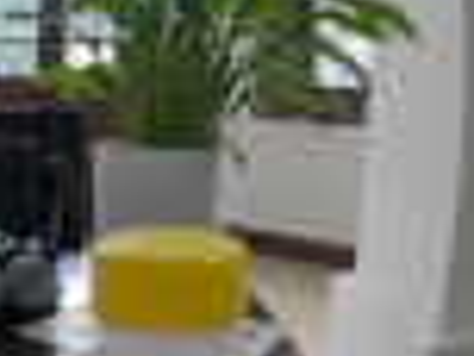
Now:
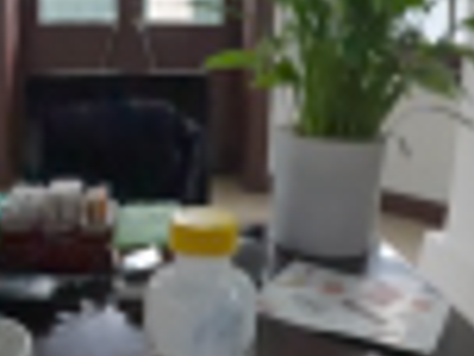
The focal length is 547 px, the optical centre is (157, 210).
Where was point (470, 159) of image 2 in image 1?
[376, 192]
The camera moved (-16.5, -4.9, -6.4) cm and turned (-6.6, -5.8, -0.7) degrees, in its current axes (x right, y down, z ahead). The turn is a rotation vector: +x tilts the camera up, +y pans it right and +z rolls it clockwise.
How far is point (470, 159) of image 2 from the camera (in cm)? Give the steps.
Match in image 1: (376, 192)
Lens distortion: too large to triangulate
Estimated depth ≈ 135.9 cm
